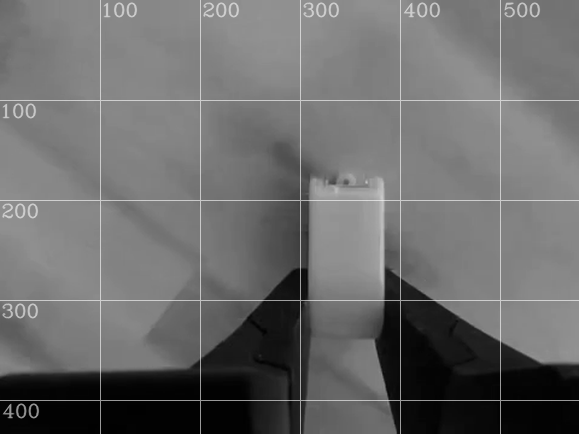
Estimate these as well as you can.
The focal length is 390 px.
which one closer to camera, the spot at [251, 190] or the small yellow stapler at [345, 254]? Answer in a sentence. From the camera's viewpoint, the closer of the spot at [251, 190] and the small yellow stapler at [345, 254] is the small yellow stapler at [345, 254].
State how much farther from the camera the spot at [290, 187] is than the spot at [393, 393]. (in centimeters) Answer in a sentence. With the spot at [393, 393] set to zero depth, the spot at [290, 187] sits at 3 cm.
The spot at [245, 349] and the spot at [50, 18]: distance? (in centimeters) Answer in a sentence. Measured in 3D, the distance from the spot at [245, 349] to the spot at [50, 18] is 11 cm.
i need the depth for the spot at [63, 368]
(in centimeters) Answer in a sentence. In camera coordinates, the spot at [63, 368] has a depth of 16 cm.
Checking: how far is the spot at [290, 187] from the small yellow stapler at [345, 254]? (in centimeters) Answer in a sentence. The distance of the spot at [290, 187] from the small yellow stapler at [345, 254] is about 3 cm.
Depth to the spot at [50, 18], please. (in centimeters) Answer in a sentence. Looking through the camera, the spot at [50, 18] is about 11 cm away.
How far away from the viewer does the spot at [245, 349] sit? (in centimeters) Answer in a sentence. As far as I can tell, the spot at [245, 349] is 6 cm from the camera.
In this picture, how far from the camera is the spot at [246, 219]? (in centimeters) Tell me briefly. The spot at [246, 219] is at a depth of 12 cm.
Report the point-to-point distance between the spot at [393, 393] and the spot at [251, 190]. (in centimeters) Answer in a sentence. A string stretched from the spot at [393, 393] to the spot at [251, 190] would measure 6 cm.
